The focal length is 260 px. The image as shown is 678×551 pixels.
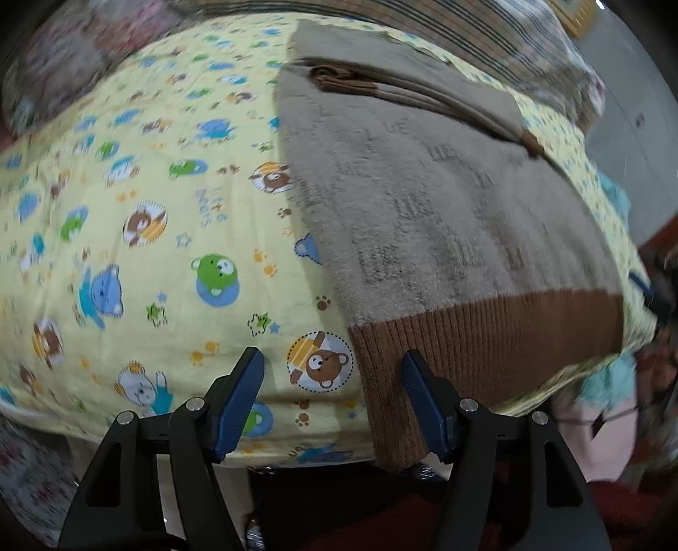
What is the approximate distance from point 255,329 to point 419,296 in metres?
0.081

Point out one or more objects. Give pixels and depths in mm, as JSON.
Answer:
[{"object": "sweater", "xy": [444, 221], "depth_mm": 154}, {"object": "bear-print sheet", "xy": [148, 211], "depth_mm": 120}]

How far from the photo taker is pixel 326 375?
11.5 centimetres

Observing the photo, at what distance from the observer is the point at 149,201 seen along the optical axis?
0.123 meters

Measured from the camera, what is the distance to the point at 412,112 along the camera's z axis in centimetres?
22.5

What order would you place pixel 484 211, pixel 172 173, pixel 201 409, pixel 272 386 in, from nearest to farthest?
pixel 201 409
pixel 272 386
pixel 172 173
pixel 484 211

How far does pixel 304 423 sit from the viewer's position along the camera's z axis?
0.111 m

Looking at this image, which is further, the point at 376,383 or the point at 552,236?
the point at 552,236

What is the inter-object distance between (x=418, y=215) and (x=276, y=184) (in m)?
0.089

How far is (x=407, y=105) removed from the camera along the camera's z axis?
23.6 cm

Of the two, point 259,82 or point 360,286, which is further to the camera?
point 259,82

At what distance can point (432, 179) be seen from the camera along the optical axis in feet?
0.568

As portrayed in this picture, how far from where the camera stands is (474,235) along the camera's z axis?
15.6 cm

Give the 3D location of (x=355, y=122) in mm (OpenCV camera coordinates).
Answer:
(20, -140, 194)

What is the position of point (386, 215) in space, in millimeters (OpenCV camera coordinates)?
(32, -41, 148)

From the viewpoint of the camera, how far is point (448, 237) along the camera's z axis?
0.486 ft

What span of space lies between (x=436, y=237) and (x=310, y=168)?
3.57 inches
